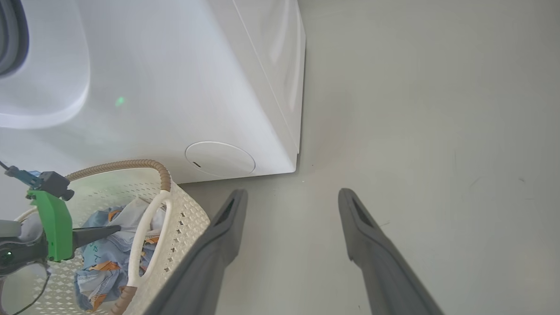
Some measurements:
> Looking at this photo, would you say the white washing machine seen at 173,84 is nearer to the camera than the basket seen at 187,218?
Yes.
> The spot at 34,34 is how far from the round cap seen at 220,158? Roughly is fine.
About 24 cm.
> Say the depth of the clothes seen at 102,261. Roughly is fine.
About 36 cm.
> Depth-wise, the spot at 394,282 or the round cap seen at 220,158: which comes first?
The spot at 394,282.
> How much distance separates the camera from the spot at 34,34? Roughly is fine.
About 21 cm.
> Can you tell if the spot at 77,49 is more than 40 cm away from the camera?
No.
